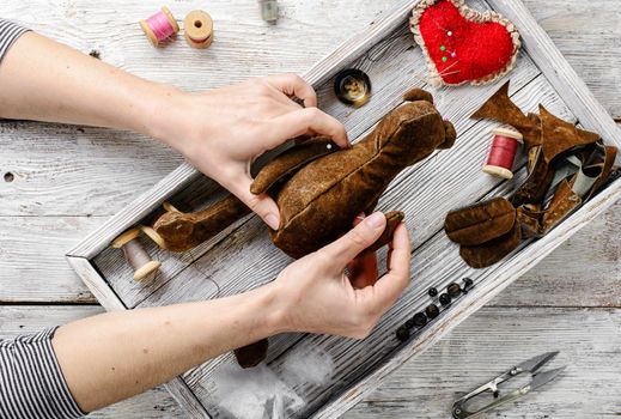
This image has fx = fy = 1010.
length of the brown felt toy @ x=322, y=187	27.6 centimeters.
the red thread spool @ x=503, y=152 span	4.8 centimeters.
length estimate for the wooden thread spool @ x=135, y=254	4.8 centimeters.
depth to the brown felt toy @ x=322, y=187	90.4 centimeters.
